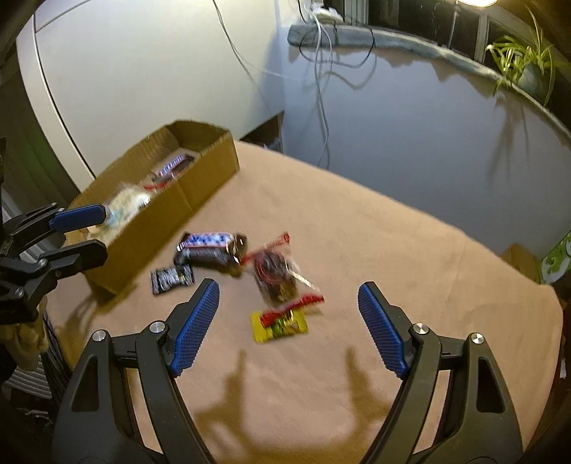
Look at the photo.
In this picture, how far from the camera is the cardboard box seen at <200, 178>, in m? Roughly is fine.
0.24

Tell me which of the small dark packet seen at <171, 280> and the yellow packet seen at <280, 325> sits nearer to the lens.
yellow packet

How far into the scene is the cloth-covered table seen at <393, 250>, counting from the camera, in m? Roughly is fine.
0.21

Measure the small dark packet seen at <171, 280> to the spot at <342, 358>, straight line. [m] Roughly is fine.
0.18

What depth does the camera see the spot at <342, 358> at, in m? Roughly is fine.
0.16

Estimate how far from the lens the spot at <445, 157> is. [m] Roughly is fine.
0.47

Find the distance between the spot at <286, 256> and the camera. [m] Roughly is fine.
0.22

How far is the spot at <142, 65> away from the cloth-covered table seen at <393, 250>, in m? Roughly is fine.
0.51

